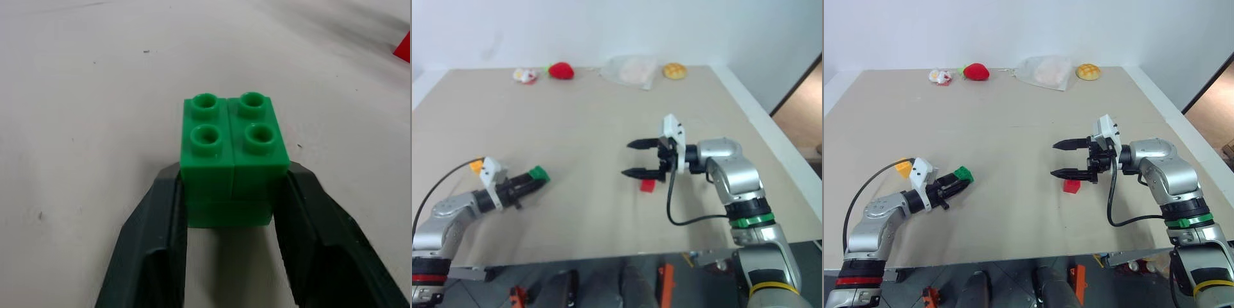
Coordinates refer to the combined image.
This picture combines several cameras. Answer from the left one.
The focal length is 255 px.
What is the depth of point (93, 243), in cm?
9.1
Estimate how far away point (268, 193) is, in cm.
8.3
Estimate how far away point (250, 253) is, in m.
0.088
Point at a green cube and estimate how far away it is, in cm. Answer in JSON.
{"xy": [232, 161], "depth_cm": 7.4}
